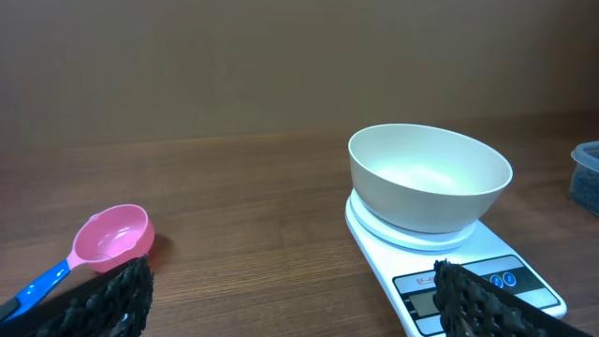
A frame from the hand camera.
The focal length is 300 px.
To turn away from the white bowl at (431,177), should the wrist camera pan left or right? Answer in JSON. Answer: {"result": "left"}
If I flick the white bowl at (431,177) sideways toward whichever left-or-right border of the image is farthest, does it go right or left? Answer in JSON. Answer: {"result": "left"}
